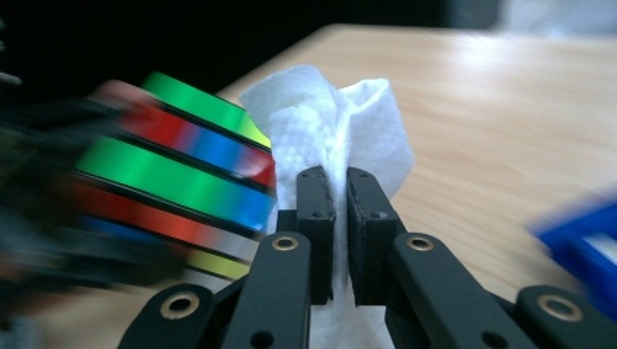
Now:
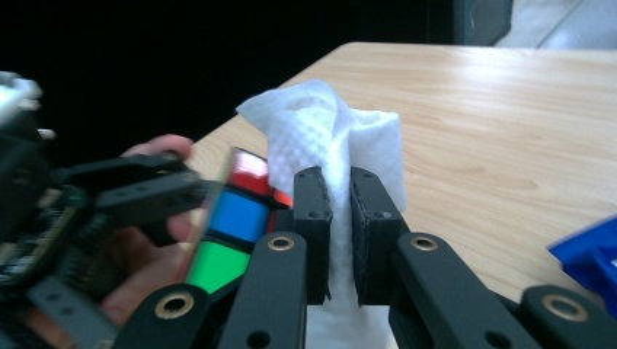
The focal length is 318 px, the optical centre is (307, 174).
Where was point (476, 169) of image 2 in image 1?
[463, 157]
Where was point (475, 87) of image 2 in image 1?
[465, 75]
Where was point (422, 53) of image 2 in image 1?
[413, 40]
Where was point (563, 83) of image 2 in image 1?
[554, 71]
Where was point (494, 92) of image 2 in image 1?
[484, 80]
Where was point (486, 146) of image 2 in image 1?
[474, 133]
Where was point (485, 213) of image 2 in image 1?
[471, 201]
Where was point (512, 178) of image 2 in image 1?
[500, 166]
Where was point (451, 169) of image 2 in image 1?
[438, 157]
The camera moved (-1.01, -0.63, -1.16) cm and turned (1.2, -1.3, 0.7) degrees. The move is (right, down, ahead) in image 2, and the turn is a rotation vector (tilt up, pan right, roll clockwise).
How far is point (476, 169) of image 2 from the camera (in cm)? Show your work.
Same point in image 1: (463, 157)
Lens distortion: small
Corrected for the turn = (463, 157) rotated by (-1.2, 1.3, -0.7) degrees = (472, 162)
Shift in y = 162 - 169 = -7 px, too small to triangulate
Depth ≈ 28.7 cm
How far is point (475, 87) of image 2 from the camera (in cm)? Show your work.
Same point in image 1: (465, 75)
Lens distortion: small
Corrected for the turn = (465, 75) rotated by (-1.2, 1.3, -0.7) degrees = (472, 79)
Shift in y = 79 - 87 = -8 px, too small to triangulate
Depth ≈ 38.6 cm
